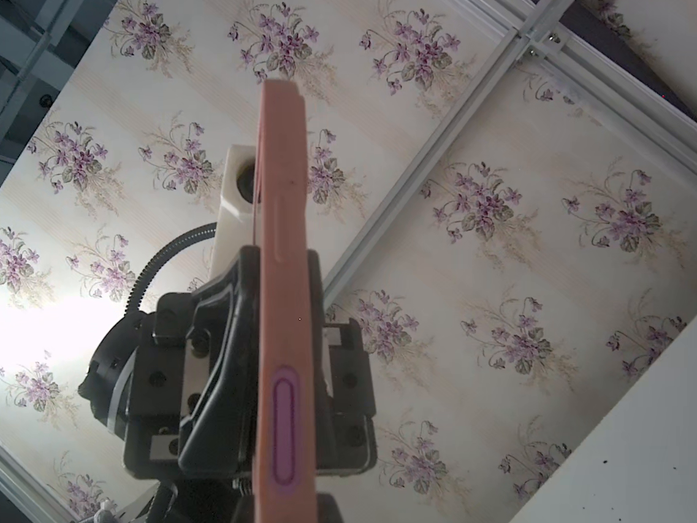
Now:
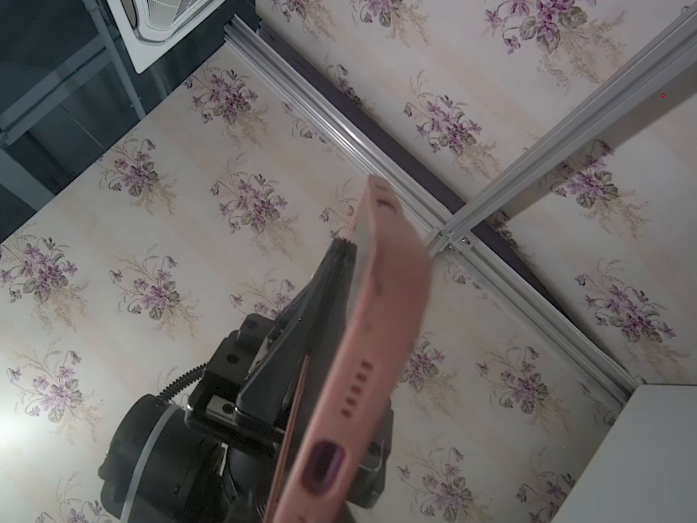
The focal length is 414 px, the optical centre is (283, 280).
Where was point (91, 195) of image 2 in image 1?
[104, 66]
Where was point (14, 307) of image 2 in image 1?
[59, 198]
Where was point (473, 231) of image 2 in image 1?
[564, 23]
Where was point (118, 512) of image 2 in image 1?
moved
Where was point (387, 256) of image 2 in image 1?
moved
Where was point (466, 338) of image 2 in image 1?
[551, 169]
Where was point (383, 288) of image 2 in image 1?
moved
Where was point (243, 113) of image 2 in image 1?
out of view
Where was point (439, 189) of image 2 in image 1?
out of view
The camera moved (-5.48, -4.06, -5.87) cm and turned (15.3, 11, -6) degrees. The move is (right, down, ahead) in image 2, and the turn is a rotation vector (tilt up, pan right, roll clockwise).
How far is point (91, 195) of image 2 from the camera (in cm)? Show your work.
Same point in image 1: (104, 66)
Lens distortion: small, but non-square pixels can throw off triangulation
Estimated depth ≈ 75.0 cm
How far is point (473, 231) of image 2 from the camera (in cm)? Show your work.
Same point in image 1: (564, 23)
Lens distortion: small, but non-square pixels can throw off triangulation
Estimated depth ≈ 75.0 cm
